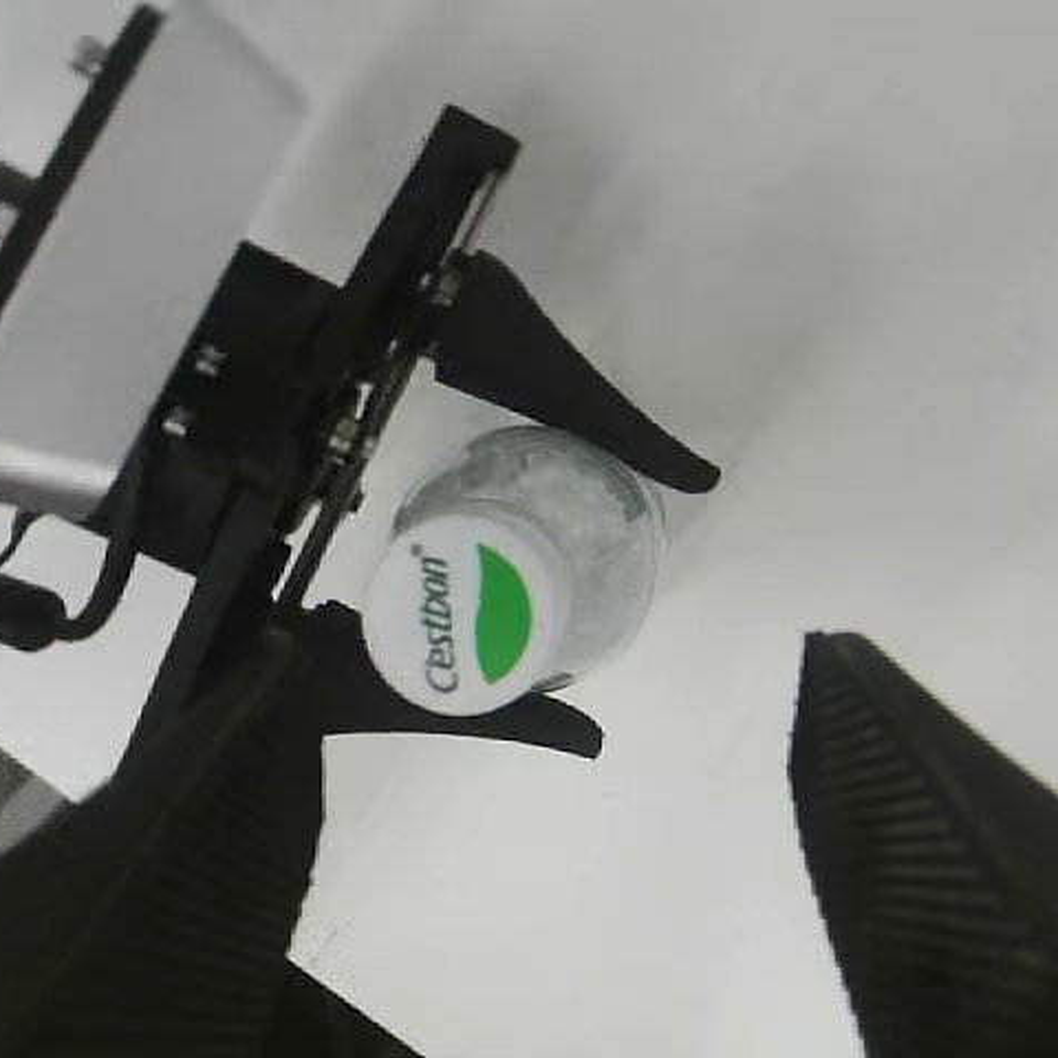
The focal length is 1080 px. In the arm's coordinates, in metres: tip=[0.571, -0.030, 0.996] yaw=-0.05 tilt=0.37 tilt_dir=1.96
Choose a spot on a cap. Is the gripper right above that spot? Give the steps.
Cap: pixel (472, 616)
Spot straight below the gripper: (636, 557)
Gap right in the image ≈ -0.019 m
Gap up in the image ≈ 0.002 m
Image right, in the arm's axes = (cos(yaw), sin(yaw)) = (cos(-0.05), sin(-0.05)) = (0.999, -0.050)
Image up, in the arm's axes = (-sin(yaw), cos(yaw)) = (0.050, 0.999)
Move = gap right × image right + gap up × image up = -0.019 × (0.999, -0.050) + 0.002 × (0.050, 0.999) = (-0.019, 0.003) m
New position = tip + move = (0.571, -0.030) + (-0.019, 0.003) = (0.552, -0.027) m
Distance to move = √((-0.019)² + 0.003²) = 0.019 m
Lined up (within 0.02 m)? 0.019 < 0.02, so yes
